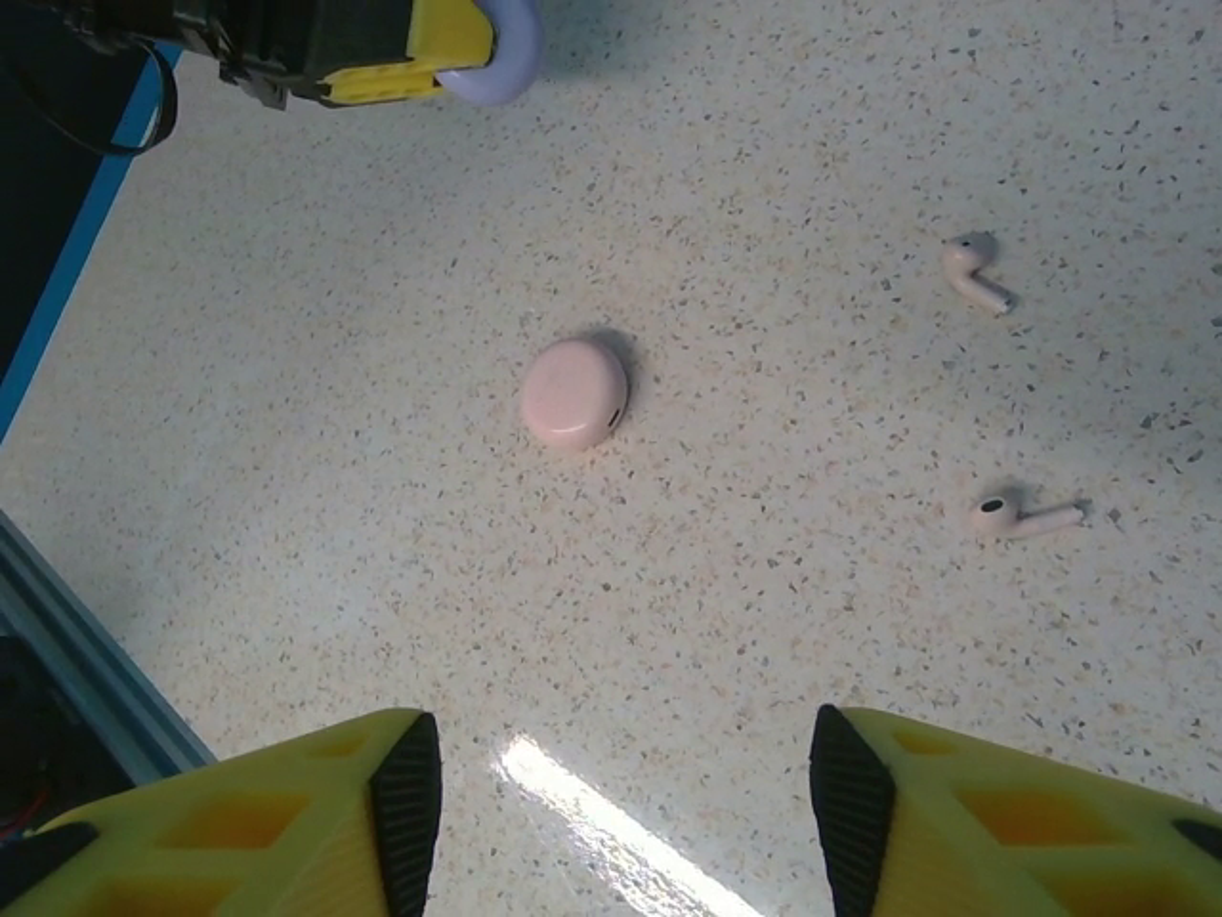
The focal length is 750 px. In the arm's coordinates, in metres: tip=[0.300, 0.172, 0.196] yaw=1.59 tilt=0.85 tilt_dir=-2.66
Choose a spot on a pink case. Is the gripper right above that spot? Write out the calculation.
Pink case: pixel (573, 394)
Where the gripper would land: (875, 699)
Offset right in the image ≈ -0.107 m
Offset up in the image ≈ 0.123 m
Image right, in the arm's axes = (cos(yaw), sin(yaw)) = (cos(1.59), sin(1.59)) = (-0.019, 1.000)
Image up, in the arm's axes = (-sin(yaw), cos(yaw)) = (-1.000, -0.019)
Move = offset right × image right + offset up × image up = -0.107 × (-0.019, 1.000) + 0.123 × (-1.000, -0.019) = (-0.121, -0.109) m
Target = tip + move = (0.300, 0.172) + (-0.121, -0.109) = (0.179, 0.063) m
Length of the move = √((-0.121)² + (-0.109)²) = 0.163 m
Lined up (within 0.02 m)? 0.163 ≥ 0.02, so no
